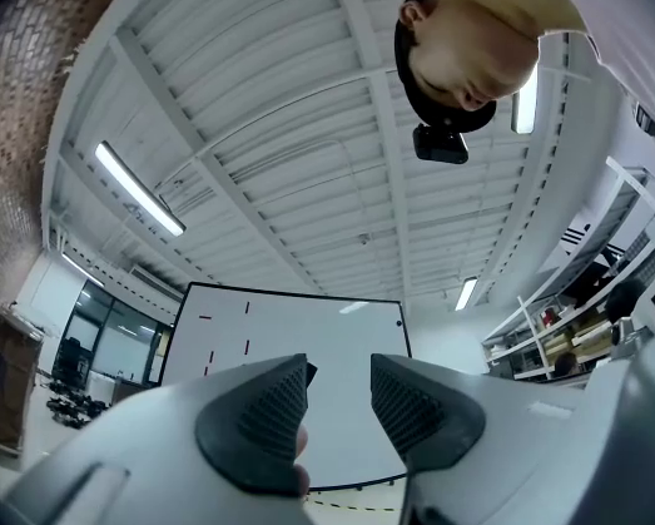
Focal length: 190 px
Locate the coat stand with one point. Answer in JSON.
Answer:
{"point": null}
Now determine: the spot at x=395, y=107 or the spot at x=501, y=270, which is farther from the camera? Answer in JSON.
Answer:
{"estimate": "spot at x=501, y=270"}
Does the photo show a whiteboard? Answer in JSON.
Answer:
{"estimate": true}
